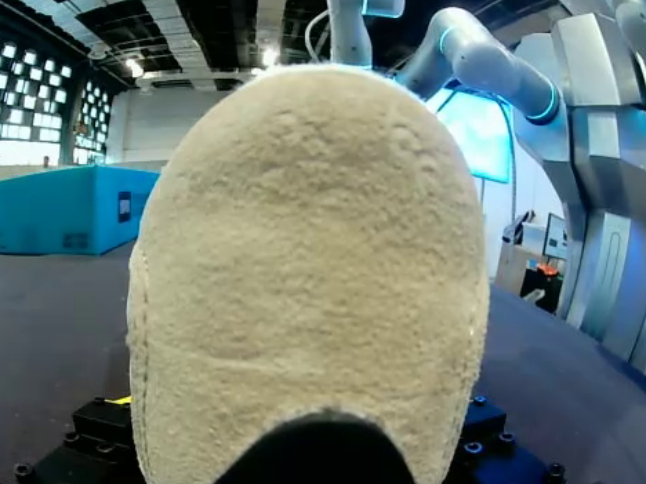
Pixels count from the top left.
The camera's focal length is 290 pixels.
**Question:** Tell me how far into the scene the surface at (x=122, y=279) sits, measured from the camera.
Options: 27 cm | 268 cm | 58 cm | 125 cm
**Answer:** 27 cm

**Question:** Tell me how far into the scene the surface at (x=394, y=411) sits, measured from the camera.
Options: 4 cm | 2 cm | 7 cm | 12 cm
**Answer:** 4 cm

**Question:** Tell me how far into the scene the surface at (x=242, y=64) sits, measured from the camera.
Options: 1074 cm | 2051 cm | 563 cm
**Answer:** 563 cm

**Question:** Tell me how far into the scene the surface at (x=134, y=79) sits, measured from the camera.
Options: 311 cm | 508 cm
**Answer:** 508 cm

